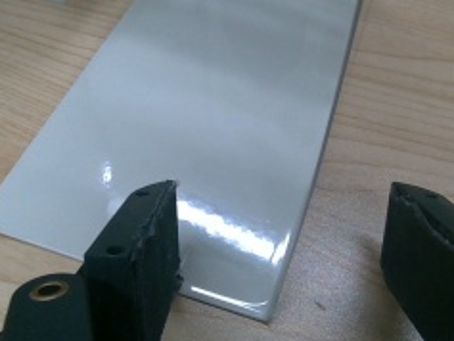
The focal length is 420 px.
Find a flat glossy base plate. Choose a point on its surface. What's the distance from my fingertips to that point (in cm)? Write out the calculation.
Where the fingertips would meet: pixel (281, 225), depth ≈ 11.2 cm
Flat glossy base plate: pixel (209, 96), depth ≈ 13.7 cm
Forward = object depth − fingertip depth = 13.7 − 11.2 = 2.5 cm
Right of the fingertips ≈ -2.1 cm
Down from the fingertips ≈ -4.1 cm
Total distance = √(forward² + right² + down²) = √(2.5² + (-2.1)² + (-4.1)²) = 5.2 cm
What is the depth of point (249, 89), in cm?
13.8
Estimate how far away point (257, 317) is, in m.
0.102
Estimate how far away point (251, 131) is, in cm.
12.9
